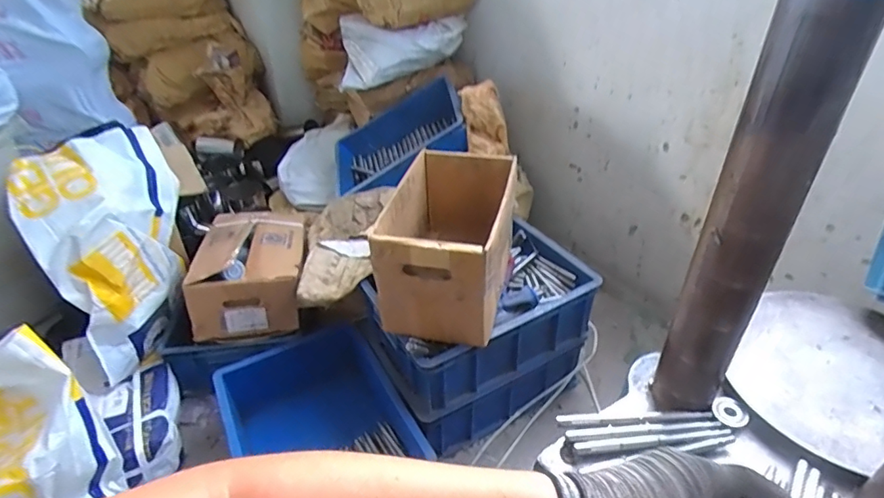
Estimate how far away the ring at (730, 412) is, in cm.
54.8
